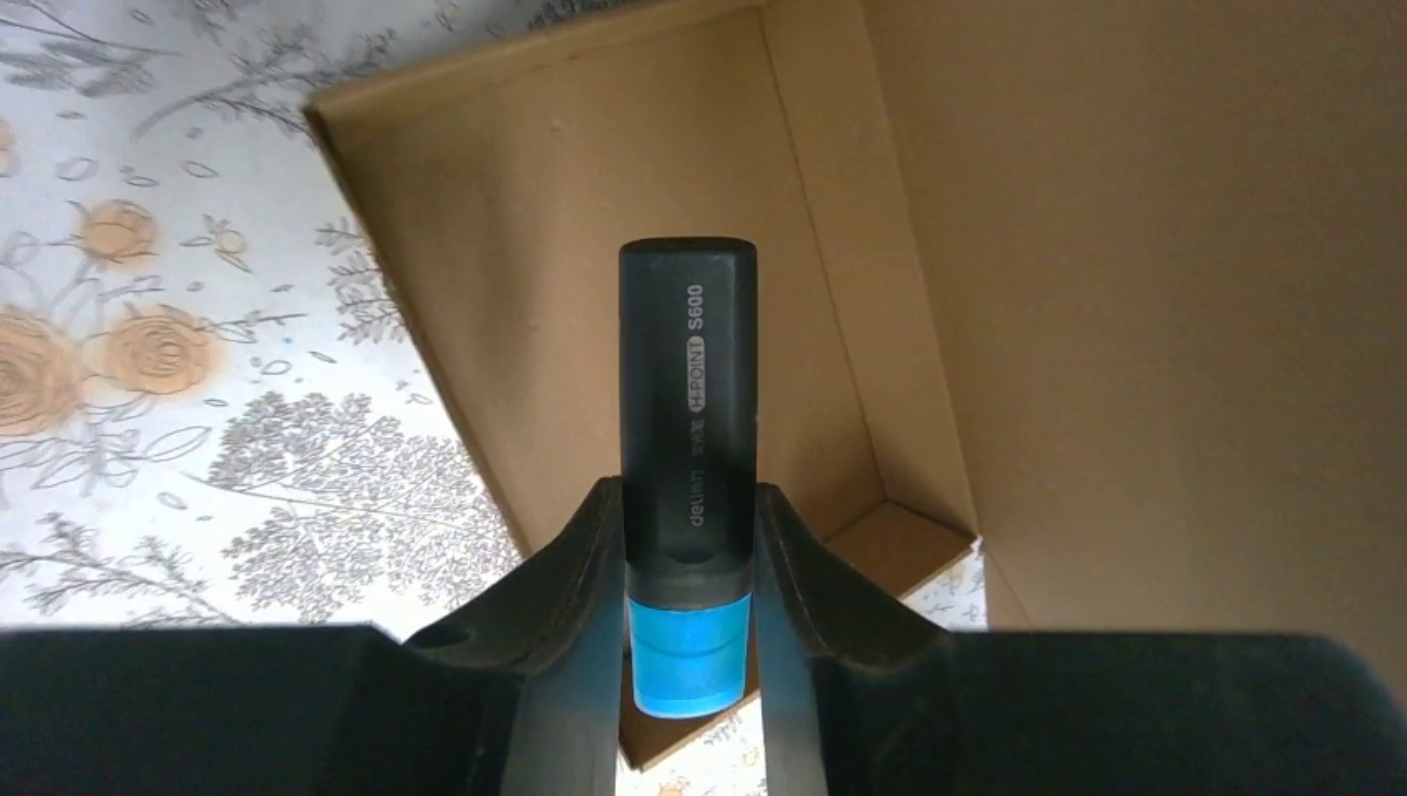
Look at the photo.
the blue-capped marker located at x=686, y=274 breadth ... 2.3 centimeters
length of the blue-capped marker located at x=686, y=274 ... 8.7 centimeters
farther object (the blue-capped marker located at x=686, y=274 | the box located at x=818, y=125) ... the box
